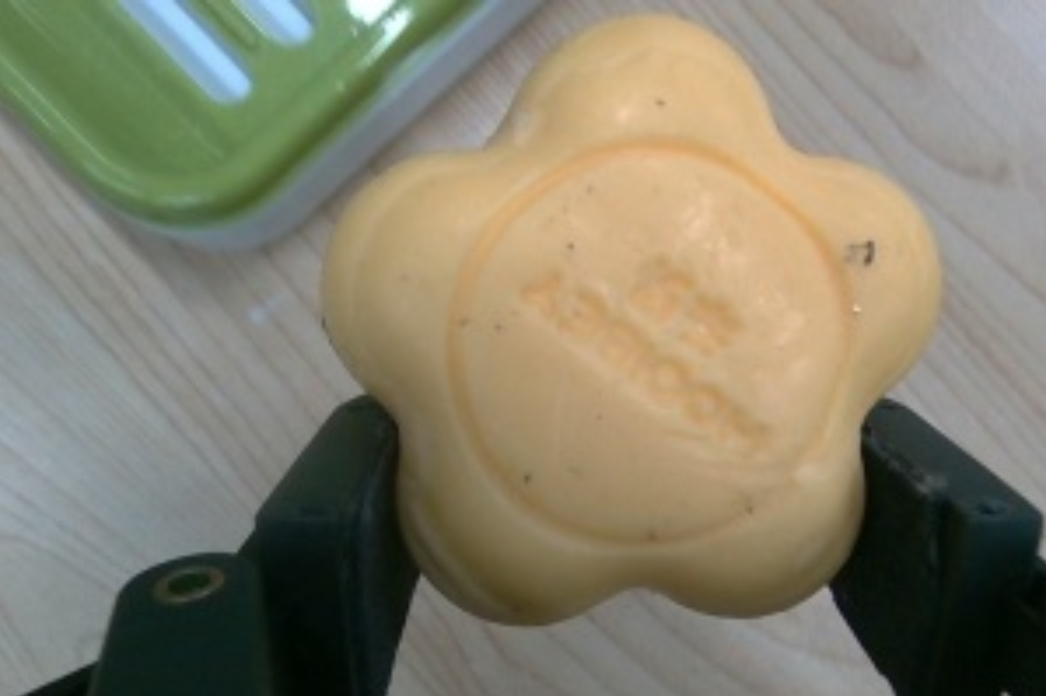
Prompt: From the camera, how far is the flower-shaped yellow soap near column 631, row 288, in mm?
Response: 67 millimeters

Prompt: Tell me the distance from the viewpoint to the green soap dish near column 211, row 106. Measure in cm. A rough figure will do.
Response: 15 centimeters

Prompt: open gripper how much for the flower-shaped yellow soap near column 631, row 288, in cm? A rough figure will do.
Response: 6 centimeters

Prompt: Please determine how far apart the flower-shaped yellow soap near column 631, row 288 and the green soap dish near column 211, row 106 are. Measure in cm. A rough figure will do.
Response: 13 centimeters

